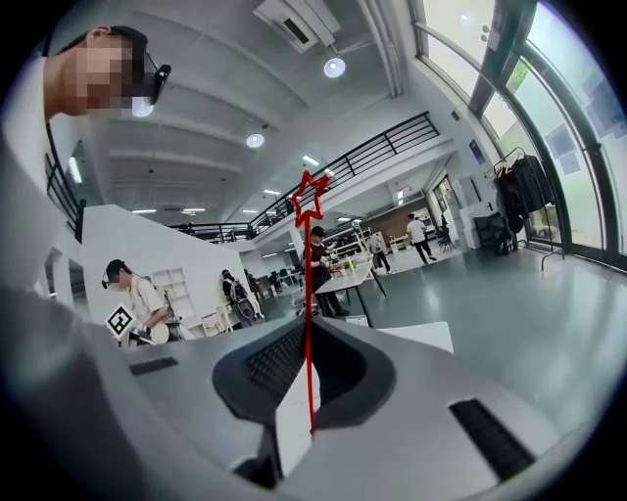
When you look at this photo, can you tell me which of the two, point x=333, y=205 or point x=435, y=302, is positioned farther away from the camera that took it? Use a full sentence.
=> Of the two, point x=333, y=205 and point x=435, y=302, the farther is point x=333, y=205.
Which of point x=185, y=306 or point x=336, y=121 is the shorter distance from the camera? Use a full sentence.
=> Weighing point x=185, y=306 against point x=336, y=121 for camera distance, the nearer is point x=185, y=306.
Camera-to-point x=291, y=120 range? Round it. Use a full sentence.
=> Point x=291, y=120 has a depth from the camera of 4.5m.
